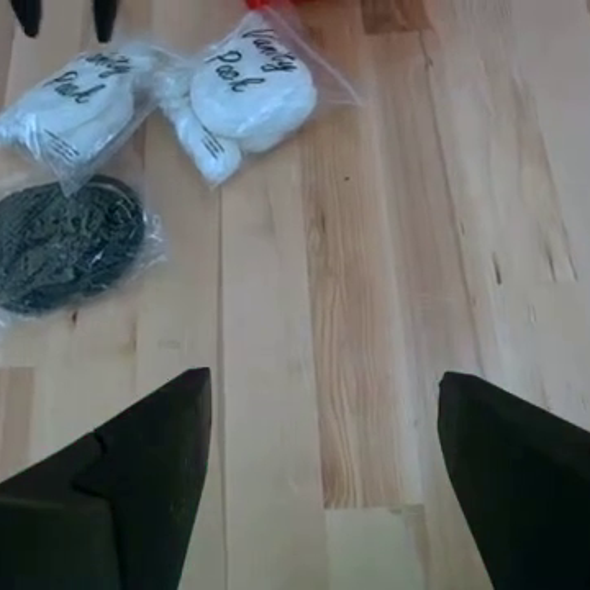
[request] How far away is the black disc from the hand's fingertips?
[reply] ~21.3 centimetres.
